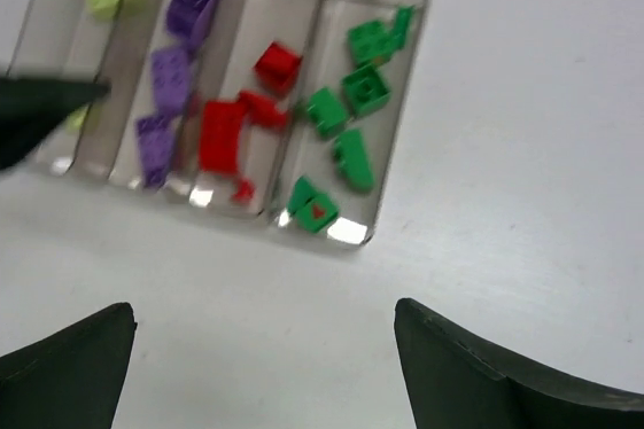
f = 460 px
Tracing a straight line with your finger from the green lego at pixel (366, 91) toward the purple brick at pixel (191, 8), do you move left or right?
left

If the purple brick at pixel (191, 8) is struck on the side facing toward the green brick at pixel (372, 45), which way does it get knocked from the camera's view, right or left?
left

